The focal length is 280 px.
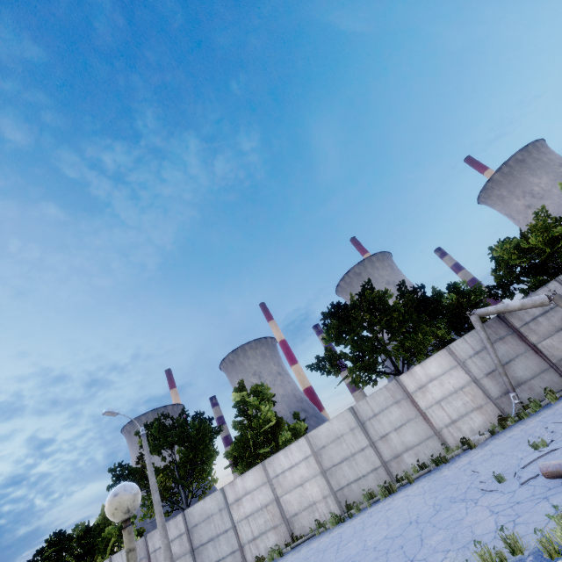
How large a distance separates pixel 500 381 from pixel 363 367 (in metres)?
8.25

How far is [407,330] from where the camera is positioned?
1708 cm

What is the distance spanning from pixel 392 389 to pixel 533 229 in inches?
491

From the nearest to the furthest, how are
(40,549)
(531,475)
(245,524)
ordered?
1. (531,475)
2. (245,524)
3. (40,549)

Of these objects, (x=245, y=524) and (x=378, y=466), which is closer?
(x=378, y=466)

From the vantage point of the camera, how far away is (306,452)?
14.9 m

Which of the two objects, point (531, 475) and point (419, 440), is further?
point (419, 440)

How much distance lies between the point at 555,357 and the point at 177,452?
2284 cm

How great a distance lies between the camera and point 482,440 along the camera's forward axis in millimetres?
11602

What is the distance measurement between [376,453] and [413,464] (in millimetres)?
1631

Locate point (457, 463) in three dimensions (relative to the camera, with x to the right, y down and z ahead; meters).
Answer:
(6.88, 7.12, 10.98)

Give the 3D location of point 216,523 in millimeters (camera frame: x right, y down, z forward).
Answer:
(-3540, 13319, 15414)

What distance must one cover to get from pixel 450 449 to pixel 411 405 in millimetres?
2228

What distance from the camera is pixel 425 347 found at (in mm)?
17234

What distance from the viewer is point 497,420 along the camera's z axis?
38.3 feet

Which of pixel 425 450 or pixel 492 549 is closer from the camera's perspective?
pixel 492 549

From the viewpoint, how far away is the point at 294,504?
14.3m

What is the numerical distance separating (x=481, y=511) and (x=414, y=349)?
10490 mm

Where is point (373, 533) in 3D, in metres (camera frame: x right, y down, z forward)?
(3.03, 8.26, 9.20)

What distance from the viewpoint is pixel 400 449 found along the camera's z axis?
13.5m

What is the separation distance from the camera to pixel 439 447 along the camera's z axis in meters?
12.9

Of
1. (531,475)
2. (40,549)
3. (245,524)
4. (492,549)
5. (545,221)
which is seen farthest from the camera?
(40,549)

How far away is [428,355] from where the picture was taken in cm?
1934
